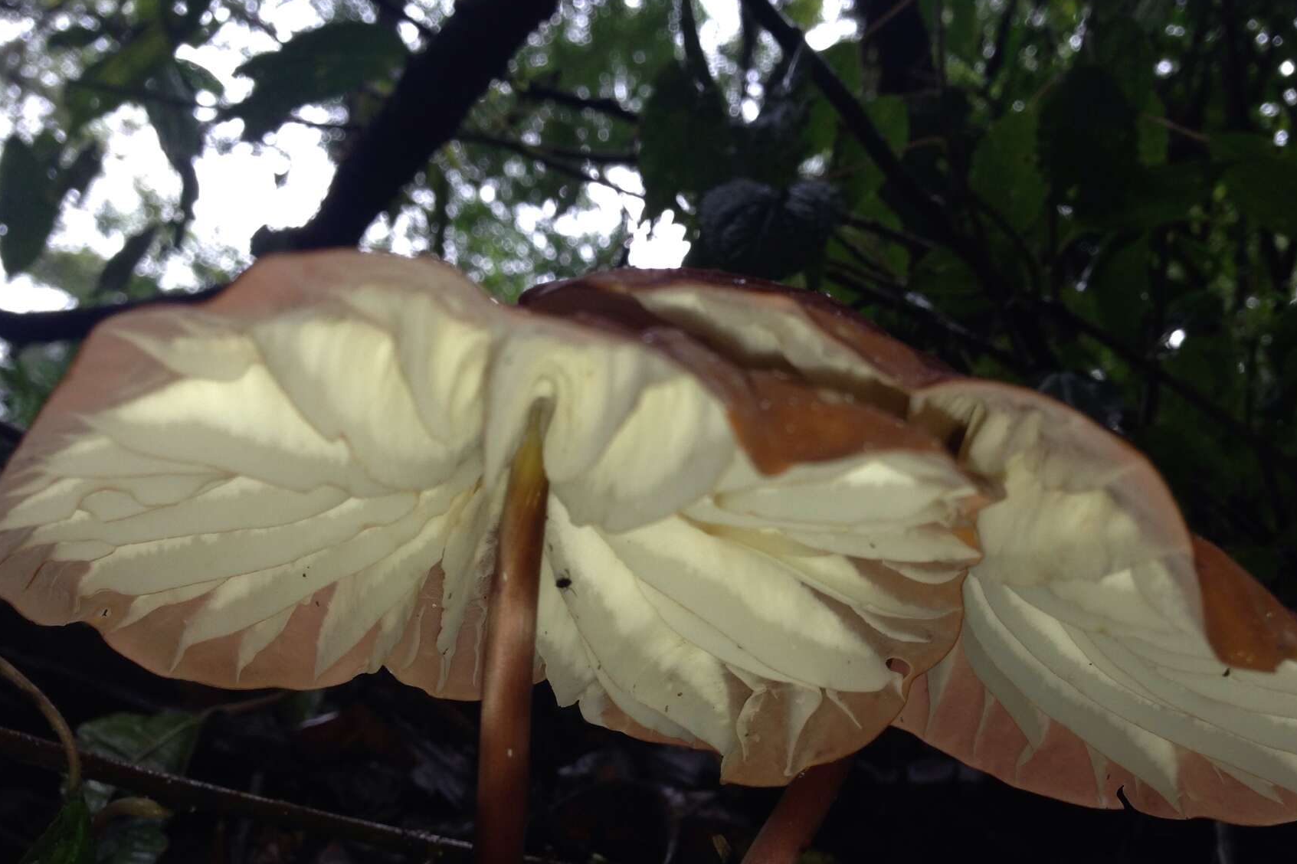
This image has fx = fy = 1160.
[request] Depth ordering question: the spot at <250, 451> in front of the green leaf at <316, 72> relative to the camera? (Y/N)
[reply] Y
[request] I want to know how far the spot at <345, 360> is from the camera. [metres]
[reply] approx. 0.214m
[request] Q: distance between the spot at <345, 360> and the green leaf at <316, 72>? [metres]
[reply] approx. 0.293m
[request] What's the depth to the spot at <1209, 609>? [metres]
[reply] approx. 0.209m
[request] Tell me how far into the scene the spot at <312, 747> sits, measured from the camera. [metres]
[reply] approx. 0.438m
